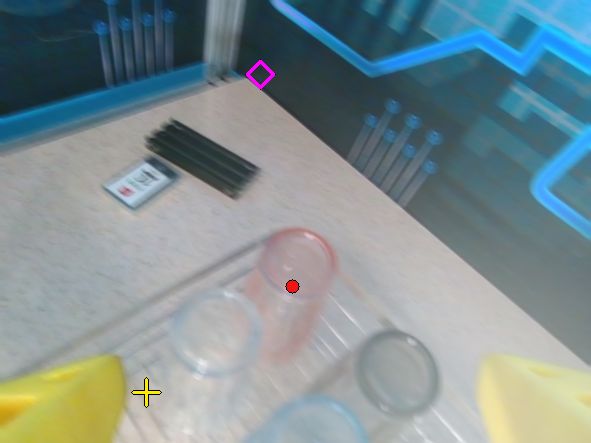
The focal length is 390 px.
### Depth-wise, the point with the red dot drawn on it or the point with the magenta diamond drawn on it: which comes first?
Closer: the point with the red dot drawn on it

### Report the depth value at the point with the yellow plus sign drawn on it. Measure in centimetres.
It's roughly 36.1 cm from the lens.

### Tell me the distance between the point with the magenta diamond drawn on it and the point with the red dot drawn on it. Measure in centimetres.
Around 52.3 cm, point to point.

